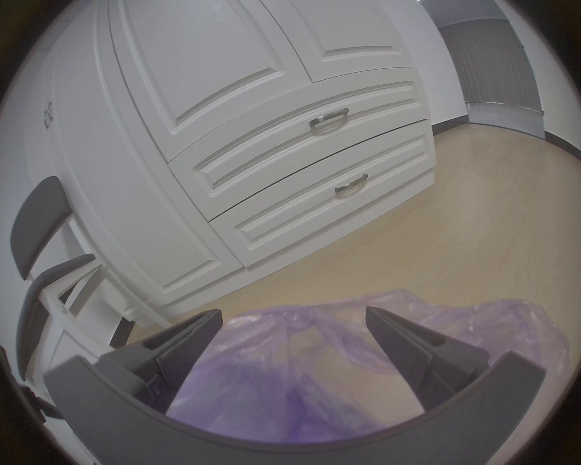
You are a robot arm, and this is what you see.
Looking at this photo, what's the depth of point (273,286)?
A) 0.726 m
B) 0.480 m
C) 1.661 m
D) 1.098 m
B)
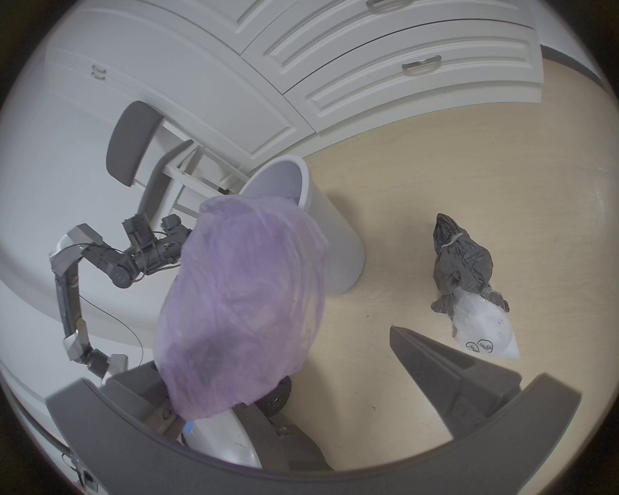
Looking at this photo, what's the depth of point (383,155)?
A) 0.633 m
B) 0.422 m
B)
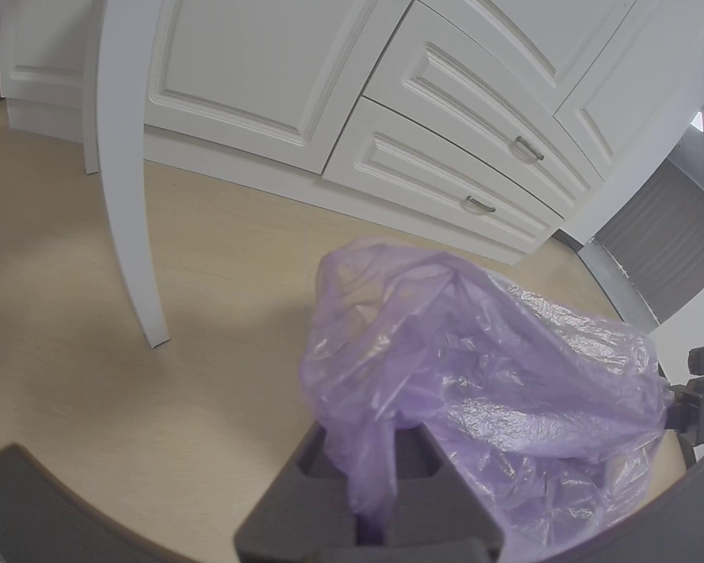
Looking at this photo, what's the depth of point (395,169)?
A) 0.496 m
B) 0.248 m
A)
